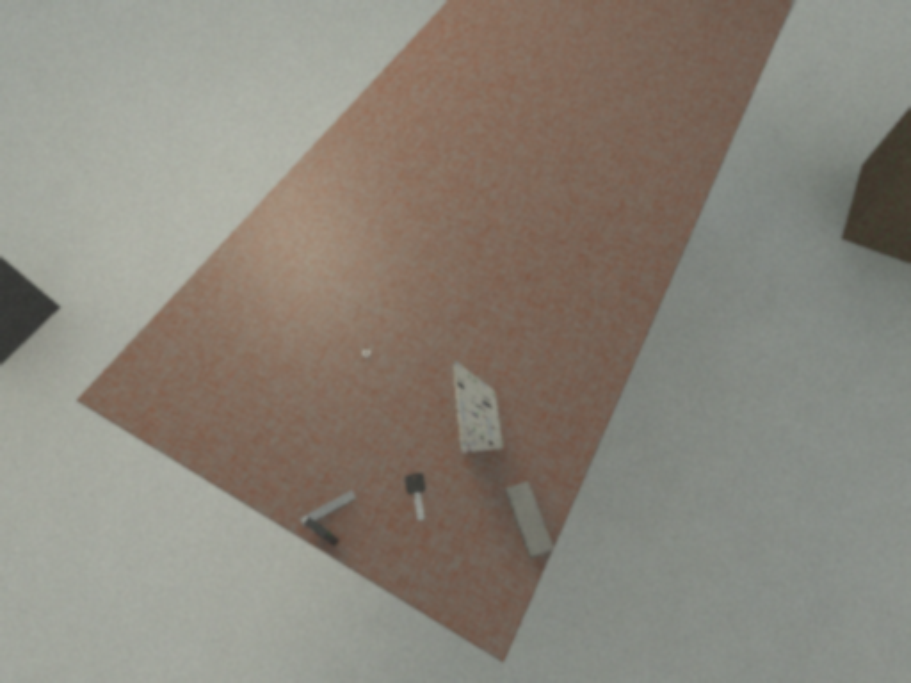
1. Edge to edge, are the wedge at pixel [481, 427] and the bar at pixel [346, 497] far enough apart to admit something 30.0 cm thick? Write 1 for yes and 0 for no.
0
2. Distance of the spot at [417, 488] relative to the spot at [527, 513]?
Roughly 13.9 cm
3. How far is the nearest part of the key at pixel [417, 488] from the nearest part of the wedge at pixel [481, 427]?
Roughly 5.7 cm
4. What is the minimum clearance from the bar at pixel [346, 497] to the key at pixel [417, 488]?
Roughly 6.3 cm
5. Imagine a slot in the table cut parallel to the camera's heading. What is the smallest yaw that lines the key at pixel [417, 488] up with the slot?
Roughly 10°
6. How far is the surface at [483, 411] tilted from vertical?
Roughly 27°
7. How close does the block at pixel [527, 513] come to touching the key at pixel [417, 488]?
Roughly 9.9 cm
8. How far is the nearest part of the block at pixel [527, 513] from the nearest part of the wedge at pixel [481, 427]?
Roughly 5.4 cm
